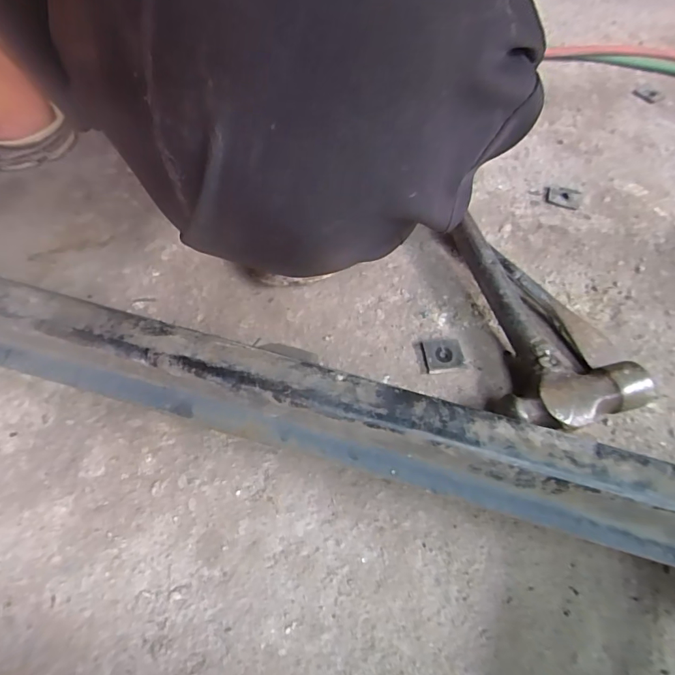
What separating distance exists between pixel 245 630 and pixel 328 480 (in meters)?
0.109

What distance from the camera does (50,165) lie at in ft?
1.695

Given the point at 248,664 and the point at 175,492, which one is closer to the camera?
the point at 248,664

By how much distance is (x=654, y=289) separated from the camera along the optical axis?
45.7cm

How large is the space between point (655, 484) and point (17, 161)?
65.0 cm

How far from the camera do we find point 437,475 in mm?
275

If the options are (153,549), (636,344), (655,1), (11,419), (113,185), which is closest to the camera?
(153,549)

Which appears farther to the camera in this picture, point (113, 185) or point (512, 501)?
point (113, 185)

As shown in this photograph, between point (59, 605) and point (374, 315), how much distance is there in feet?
1.060

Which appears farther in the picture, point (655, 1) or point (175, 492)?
point (655, 1)

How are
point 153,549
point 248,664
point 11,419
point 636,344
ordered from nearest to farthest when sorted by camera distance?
point 248,664 → point 153,549 → point 11,419 → point 636,344

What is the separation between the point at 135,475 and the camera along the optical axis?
331 mm

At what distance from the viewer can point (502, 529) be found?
0.327 metres

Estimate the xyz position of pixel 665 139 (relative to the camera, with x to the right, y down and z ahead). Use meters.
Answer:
(0.447, -0.270, 0.623)

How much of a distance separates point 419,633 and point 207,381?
211mm

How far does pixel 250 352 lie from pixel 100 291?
0.224m

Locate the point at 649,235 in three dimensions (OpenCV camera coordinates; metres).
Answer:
(0.348, -0.114, 0.508)

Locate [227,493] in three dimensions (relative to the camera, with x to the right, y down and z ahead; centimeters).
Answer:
(-8.1, 11.5, 33.0)

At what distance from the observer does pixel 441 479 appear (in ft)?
0.900

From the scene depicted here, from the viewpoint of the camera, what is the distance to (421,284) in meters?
0.453

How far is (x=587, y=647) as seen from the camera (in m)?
0.290

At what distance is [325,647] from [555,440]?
19.2cm

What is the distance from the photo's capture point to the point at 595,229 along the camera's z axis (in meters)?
0.505
